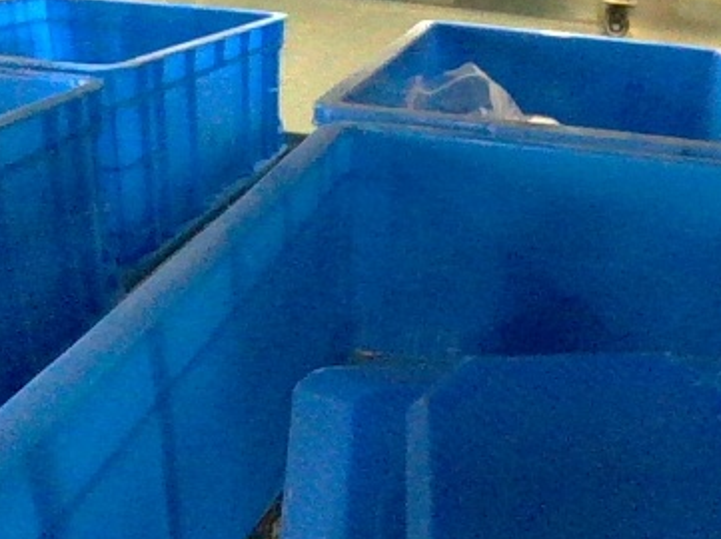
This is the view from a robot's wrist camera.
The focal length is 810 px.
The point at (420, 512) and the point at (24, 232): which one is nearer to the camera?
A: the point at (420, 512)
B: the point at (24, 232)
A: the point at (420, 512)
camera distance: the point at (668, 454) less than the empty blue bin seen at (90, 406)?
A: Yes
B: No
A: Yes
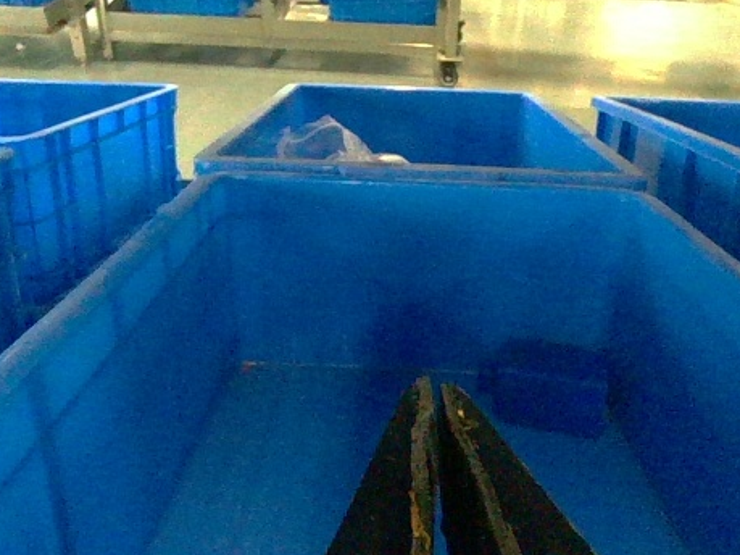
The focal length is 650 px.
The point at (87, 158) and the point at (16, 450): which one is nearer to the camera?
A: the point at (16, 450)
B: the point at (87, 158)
A: the point at (16, 450)
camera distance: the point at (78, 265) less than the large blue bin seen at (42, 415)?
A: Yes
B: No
B: No
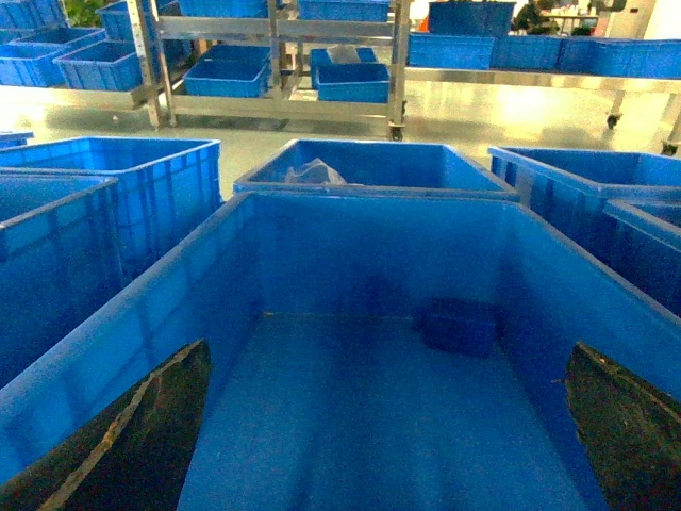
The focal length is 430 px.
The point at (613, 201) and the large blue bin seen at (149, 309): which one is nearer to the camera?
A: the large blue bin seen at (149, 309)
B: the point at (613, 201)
A: the large blue bin seen at (149, 309)
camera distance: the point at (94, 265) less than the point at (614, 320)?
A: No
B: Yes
A: No
